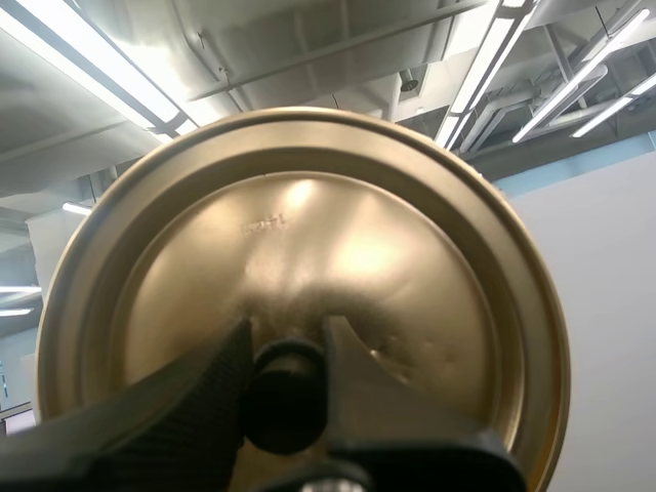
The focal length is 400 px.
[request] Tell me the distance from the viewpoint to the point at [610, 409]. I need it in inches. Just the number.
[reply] 19.7
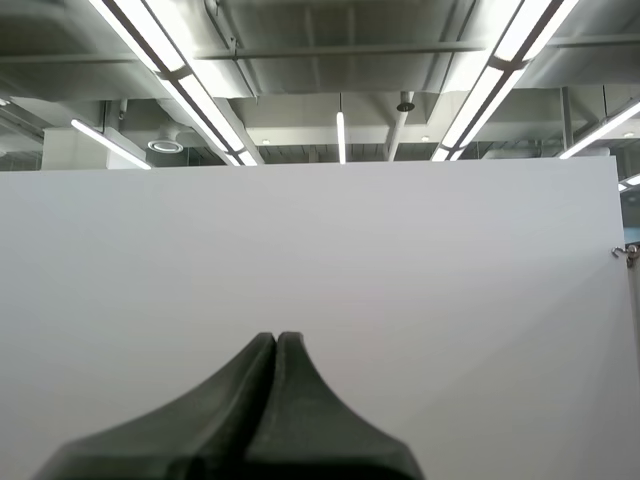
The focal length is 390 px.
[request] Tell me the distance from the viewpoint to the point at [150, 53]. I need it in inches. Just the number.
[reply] 84.5
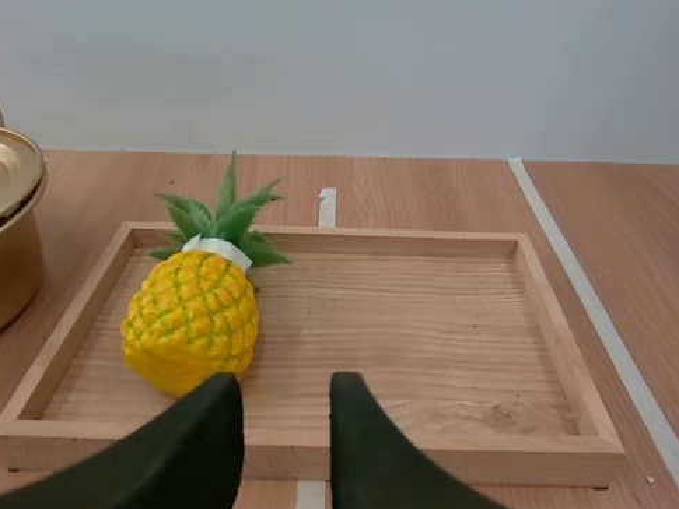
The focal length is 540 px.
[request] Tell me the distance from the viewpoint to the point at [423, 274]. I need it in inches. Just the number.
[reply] 13.3
